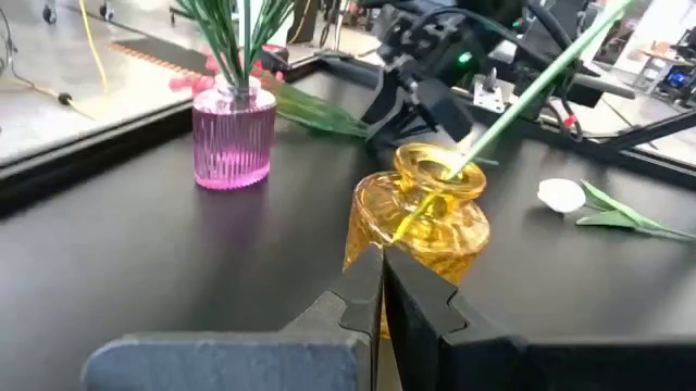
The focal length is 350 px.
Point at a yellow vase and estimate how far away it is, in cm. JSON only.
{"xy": [443, 240], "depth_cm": 16.3}
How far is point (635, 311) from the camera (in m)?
0.270
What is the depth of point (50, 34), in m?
2.742
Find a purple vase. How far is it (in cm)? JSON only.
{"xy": [233, 113], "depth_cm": 25.4}
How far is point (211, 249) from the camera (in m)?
0.227
